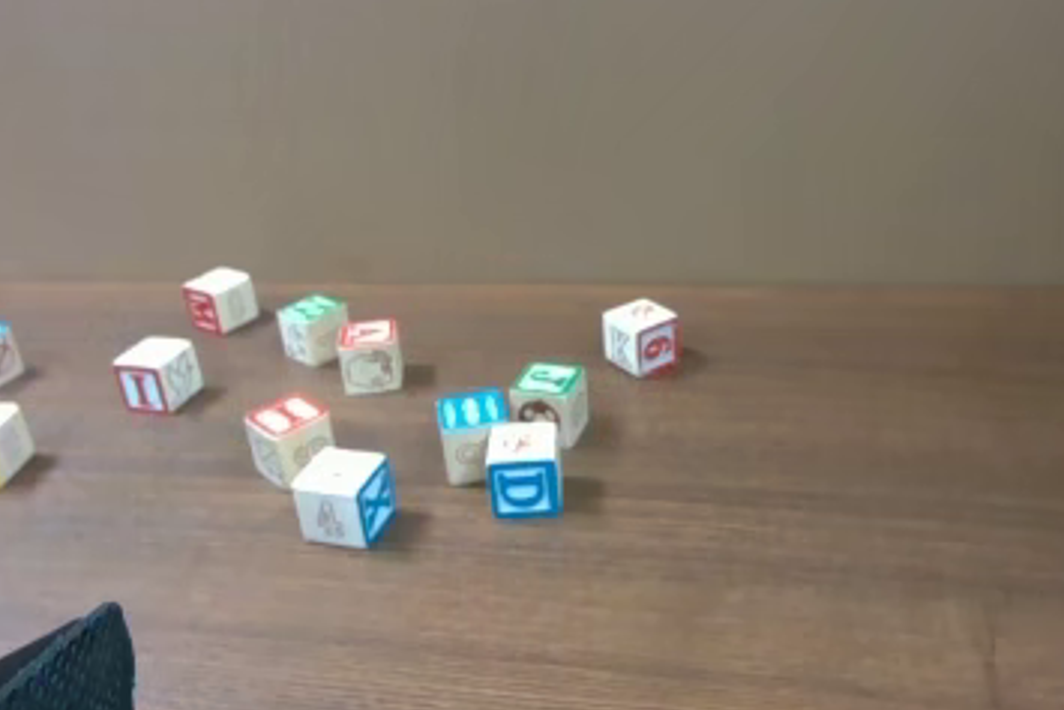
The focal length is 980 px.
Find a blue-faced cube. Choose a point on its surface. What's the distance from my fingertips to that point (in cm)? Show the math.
Where the fingertips would meet: at (600, 667), depth ~ 9.5 cm
Blue-faced cube: at (343, 489), depth ~ 39.6 cm
Ahead = object depth - fingertip depth = 39.6 - 9.5 = 30.1 cm
Right of the fingertips ~ -10.5 cm
Down from the fingertips ~ 3.8 cm
Straight-line distance = sqrt(ahead**2 + right**2 + down**2) = sqrt(30.1**2 + (-10.5)**2 + 3.8**2) = 32.1 cm
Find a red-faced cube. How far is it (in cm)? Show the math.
Position in the image: (642, 325)
Edges: (636, 300), (646, 375)
Size in pixels = sqrt((646 - 636)**2 + (375 - 300)**2) = 76 px
Real size ~ 4.0 cm
Distance = focal length * real size / size in pixels = 980 * 4.0 / 76 = 51.6 cm
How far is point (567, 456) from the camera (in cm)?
45.9
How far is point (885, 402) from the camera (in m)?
0.483
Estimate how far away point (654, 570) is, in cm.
38.2
